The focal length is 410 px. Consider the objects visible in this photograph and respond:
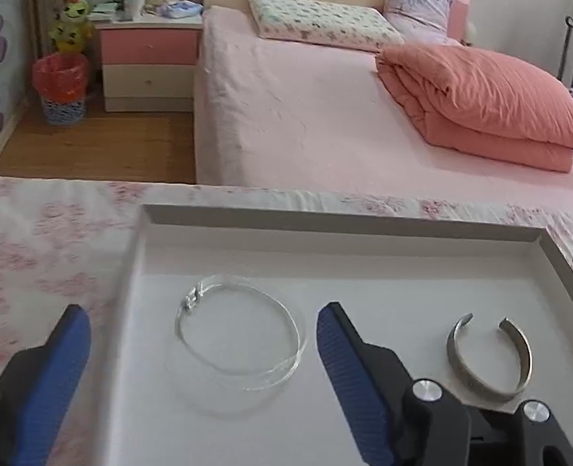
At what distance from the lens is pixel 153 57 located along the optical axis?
160.2 centimetres

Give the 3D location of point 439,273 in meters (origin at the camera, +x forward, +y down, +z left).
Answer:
(0.282, 0.030, -0.112)

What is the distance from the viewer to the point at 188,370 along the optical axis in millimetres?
195

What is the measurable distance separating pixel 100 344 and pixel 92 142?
1599 mm

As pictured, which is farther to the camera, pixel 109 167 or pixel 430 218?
pixel 109 167

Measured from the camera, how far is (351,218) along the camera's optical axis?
26.4 cm

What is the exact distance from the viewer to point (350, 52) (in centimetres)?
155.8

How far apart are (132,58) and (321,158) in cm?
114.4

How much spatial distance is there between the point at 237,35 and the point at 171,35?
30.9 centimetres

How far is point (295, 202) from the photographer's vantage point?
302 millimetres

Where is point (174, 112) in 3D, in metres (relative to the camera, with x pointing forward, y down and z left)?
(1.812, -0.571, 0.520)

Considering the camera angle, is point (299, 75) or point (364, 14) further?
point (364, 14)

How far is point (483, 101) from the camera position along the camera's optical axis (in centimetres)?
100.7

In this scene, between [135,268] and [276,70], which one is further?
[276,70]

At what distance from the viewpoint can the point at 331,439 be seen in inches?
7.25

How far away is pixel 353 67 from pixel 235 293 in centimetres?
140.7

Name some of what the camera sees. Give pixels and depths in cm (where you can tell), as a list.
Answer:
- red bin (61, 86): 147.6 cm
- white shallow tray (339, 219): 26.2 cm
- thin clear bangle (238, 353)
- nightstand (148, 60): 160.3 cm
- silver open cuff bracelet (490, 358)
- pink bed (339, 109): 115.8 cm

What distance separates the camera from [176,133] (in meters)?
1.70
